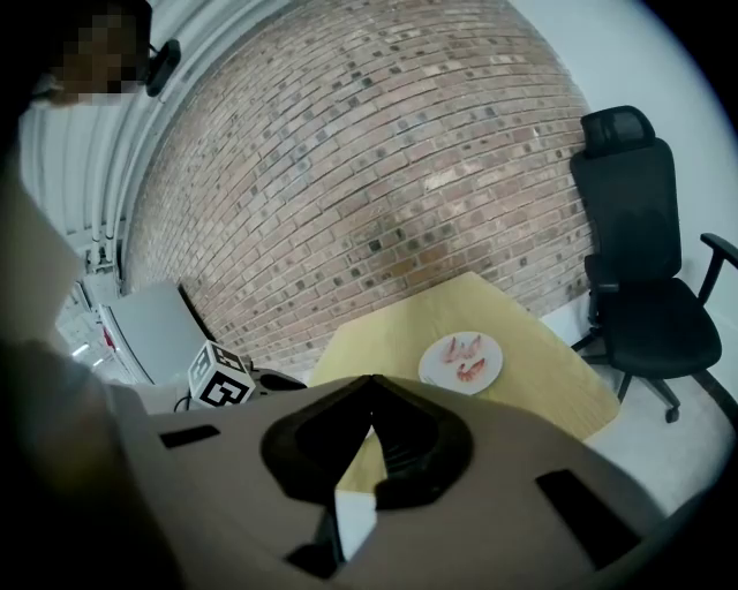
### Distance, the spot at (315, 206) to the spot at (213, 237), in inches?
About 25.2 in.

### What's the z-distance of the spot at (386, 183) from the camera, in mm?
About 557 mm.

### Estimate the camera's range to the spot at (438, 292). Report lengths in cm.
About 59.7 cm.

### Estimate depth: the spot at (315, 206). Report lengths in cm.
About 61.7 cm.

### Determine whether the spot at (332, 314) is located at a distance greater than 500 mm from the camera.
Yes.

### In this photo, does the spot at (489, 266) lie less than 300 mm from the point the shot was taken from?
No.

